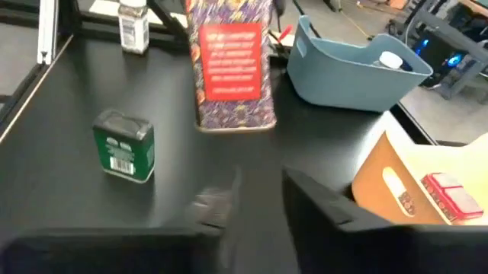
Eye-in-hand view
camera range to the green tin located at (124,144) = 10.5 in
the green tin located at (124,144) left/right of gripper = Left
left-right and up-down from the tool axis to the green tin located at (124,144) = 5.4 in to the left and 1.9 in down
